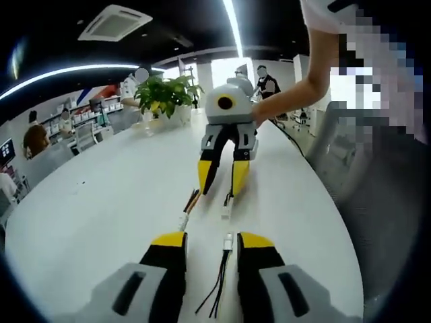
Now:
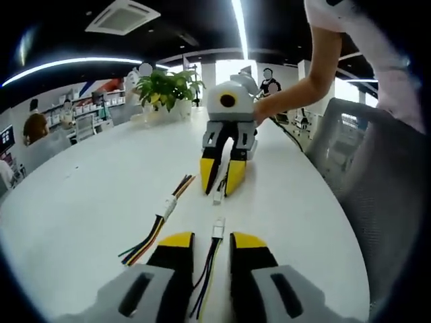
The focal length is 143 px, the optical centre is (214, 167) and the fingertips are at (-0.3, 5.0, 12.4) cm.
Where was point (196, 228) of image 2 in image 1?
[206, 240]
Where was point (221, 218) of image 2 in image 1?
[231, 231]
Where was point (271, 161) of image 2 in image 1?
[273, 165]
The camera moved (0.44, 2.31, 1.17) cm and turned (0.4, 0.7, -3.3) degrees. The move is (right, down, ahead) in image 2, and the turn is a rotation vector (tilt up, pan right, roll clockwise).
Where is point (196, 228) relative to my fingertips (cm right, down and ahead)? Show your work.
Match in image 1: (206, 240)
Lens distortion: too large to triangulate
Depth ≈ 13.5 cm
Right of the camera ≈ -1.9 cm
Down from the camera ≈ 6.2 cm
From the fingertips = (right, down, depth) - fingertips = (-1.9, 6.2, 13.5) - (-0.3, 5.0, 12.4) = (-1.6, 1.2, 1.1) cm
Would closing now pinch that exact spot? maybe
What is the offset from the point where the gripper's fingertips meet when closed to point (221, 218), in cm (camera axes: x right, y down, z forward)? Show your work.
Match in image 1: (231, 231)
Lens distortion: too large to triangulate
Depth ≈ 14.7 cm
Right of the camera ≈ 0.7 cm
Down from the camera ≈ 5.5 cm
From the fingertips = (right, down, depth) - fingertips = (0.7, 5.5, 14.7) - (-0.3, 5.0, 12.4) = (1.0, 0.5, 2.3) cm
Would closing now pinch that exact spot? no
